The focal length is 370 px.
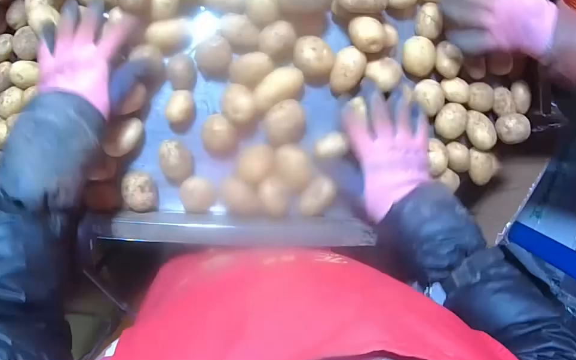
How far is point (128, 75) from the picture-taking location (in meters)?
0.374

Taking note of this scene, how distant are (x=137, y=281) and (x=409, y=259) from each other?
0.518 metres

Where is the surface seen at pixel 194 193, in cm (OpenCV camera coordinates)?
(-11.7, 1.6, 44.8)

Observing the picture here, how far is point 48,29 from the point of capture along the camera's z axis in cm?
32.6

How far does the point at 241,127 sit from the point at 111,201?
0.196 metres

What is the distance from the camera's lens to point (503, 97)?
0.475 m

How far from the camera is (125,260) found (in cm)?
67.5

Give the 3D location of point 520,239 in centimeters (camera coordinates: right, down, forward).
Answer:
(65.9, 16.9, 88.5)

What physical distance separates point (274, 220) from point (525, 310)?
313 millimetres

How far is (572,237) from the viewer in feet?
2.536

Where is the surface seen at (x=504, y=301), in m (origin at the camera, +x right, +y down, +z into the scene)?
(0.208, 0.116, 0.294)

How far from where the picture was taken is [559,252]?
0.762 meters

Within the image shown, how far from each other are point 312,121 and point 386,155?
0.117 metres

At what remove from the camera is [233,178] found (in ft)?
1.493

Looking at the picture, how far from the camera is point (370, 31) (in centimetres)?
41.2

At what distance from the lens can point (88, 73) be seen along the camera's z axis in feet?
1.087

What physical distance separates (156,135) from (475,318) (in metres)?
0.432
